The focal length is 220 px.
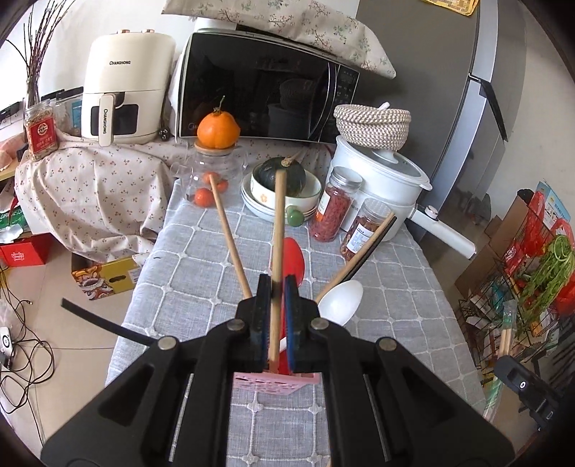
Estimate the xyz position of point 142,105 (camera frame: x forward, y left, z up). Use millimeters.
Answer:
(384, 311, 278)

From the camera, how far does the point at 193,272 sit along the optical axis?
316mm

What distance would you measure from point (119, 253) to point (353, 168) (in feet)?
2.000

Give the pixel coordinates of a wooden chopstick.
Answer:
(279, 230)

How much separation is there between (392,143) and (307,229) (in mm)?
254

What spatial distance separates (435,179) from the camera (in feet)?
1.661

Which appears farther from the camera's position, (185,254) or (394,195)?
(394,195)

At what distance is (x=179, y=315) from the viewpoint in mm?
257

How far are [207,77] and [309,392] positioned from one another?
56.0 cm

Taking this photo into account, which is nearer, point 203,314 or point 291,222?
point 203,314

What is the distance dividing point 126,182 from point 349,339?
1.713 feet

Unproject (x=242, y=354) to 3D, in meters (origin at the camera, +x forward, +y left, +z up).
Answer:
(0.069, 0.012, -0.046)

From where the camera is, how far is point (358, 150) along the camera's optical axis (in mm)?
409

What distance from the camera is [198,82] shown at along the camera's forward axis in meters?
0.361

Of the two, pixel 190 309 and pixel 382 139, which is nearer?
pixel 190 309

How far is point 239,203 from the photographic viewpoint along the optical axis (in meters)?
0.478

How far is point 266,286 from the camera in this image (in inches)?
4.21

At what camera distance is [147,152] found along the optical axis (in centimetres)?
42.8
